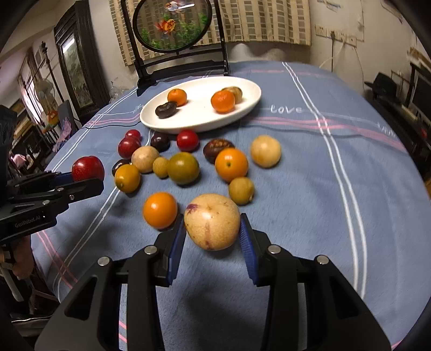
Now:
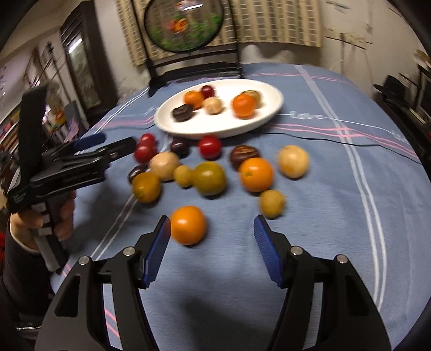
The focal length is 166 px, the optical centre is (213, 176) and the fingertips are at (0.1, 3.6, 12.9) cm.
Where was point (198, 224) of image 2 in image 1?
[169, 209]
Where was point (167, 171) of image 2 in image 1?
[146, 163]
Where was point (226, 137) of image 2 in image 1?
[205, 130]
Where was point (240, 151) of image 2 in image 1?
[216, 143]
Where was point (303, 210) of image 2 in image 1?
[274, 197]
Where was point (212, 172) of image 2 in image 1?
[184, 162]
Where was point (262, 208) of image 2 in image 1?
[230, 194]
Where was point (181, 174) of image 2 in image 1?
[159, 165]
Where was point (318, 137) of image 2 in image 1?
[296, 129]
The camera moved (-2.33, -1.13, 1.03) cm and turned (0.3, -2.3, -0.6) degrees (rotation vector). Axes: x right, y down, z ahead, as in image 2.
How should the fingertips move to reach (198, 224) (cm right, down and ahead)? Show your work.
Same point in image 1: (169, 209)
Lens distortion: too large to triangulate
Depth by eye ≈ 14.6 cm
Right of the camera = (x − centre x) × depth / focal length = (198 − 213) × 14.6 / 166 = -1.3 cm
Down from the camera = (y − centre y) × depth / focal length = (224 − 176) × 14.6 / 166 = 4.2 cm
From the fingertips = (right, down, depth) − fingertips = (-1.3, 4.2, 14.6) − (0.1, 3.6, 12.9) = (-1.4, 0.6, 1.7) cm
Between the fingers? maybe
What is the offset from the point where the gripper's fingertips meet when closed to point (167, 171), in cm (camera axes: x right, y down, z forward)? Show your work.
Same point in image 1: (146, 163)
Lens distortion: too large to triangulate
Depth by eye ≈ 20.9 cm
Right of the camera ≈ -6.0 cm
Down from the camera ≈ -0.6 cm
From the fingertips = (right, down, depth) − fingertips = (-6.0, -0.6, 20.9) − (0.1, 3.6, 12.9) = (-6.1, -4.2, 8.0) cm
Between the fingers? no
